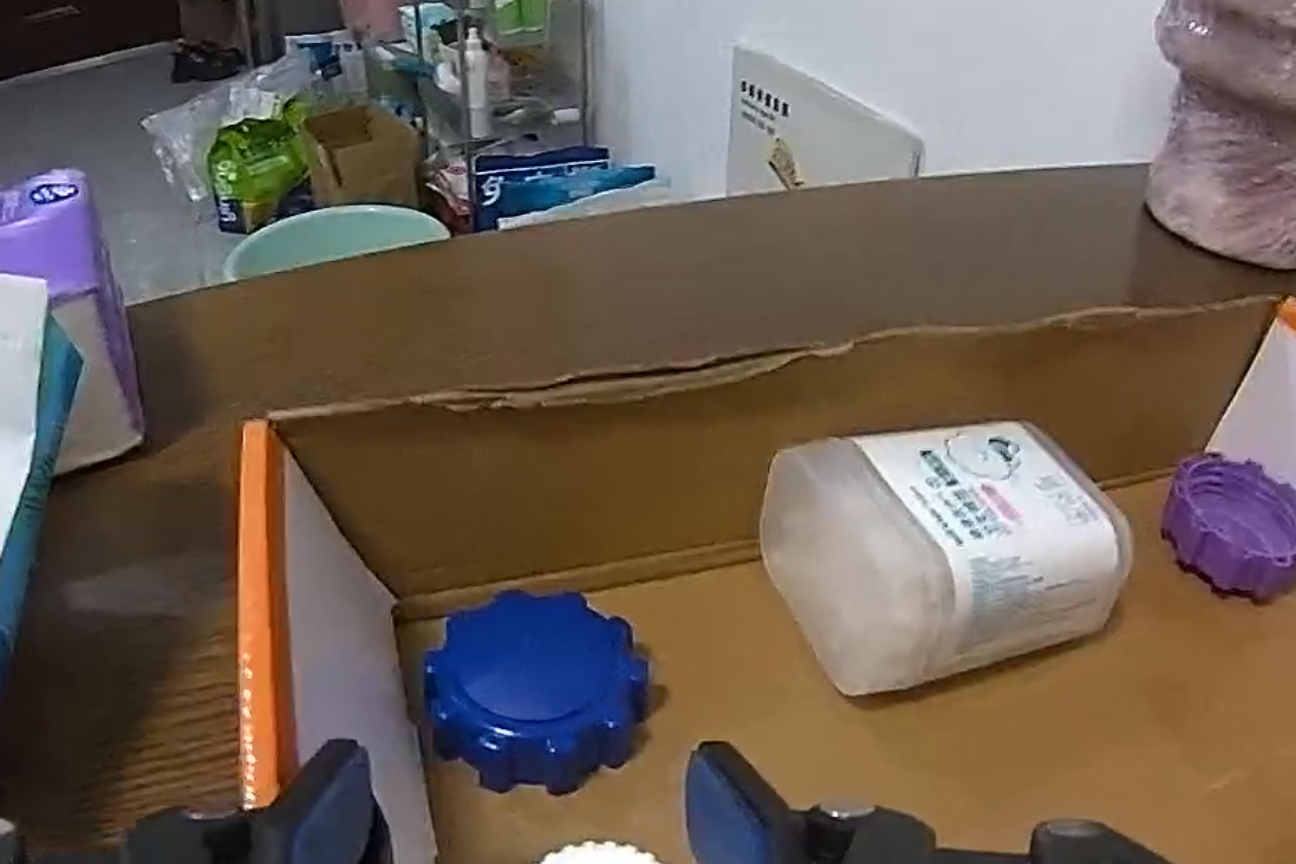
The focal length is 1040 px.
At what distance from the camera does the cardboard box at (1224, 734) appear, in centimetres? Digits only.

22.8

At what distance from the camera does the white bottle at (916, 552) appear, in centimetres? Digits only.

22.5

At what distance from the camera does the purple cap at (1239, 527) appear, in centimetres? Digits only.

26.1

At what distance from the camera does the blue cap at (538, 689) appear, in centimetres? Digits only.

23.1

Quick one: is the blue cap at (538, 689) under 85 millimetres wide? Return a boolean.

true

